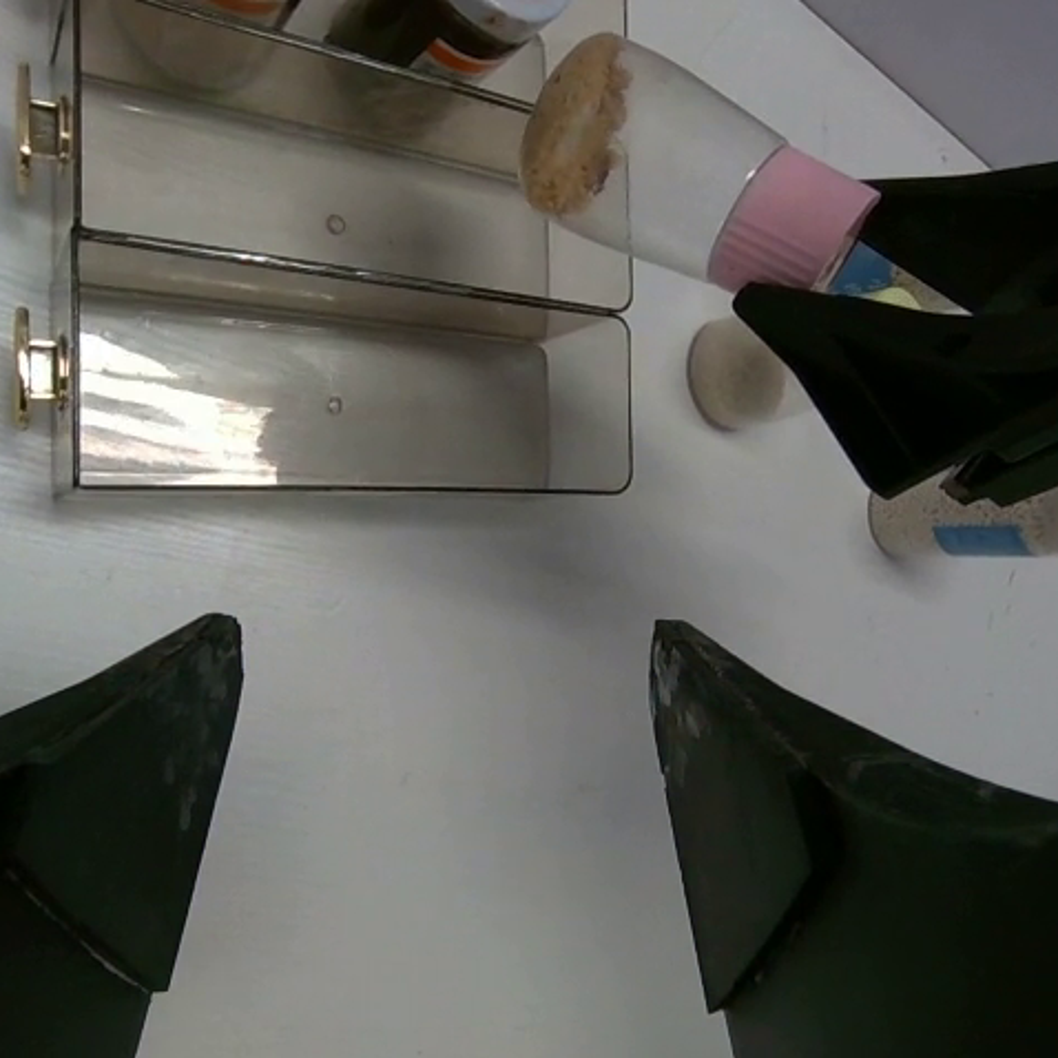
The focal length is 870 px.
(1) Roughly how long would you say the small jar at (733, 204) is?
Solution: 10.9 cm
(2) At what distance from the camera does the small jar at (733, 204) appear?
Solution: 26.7 cm
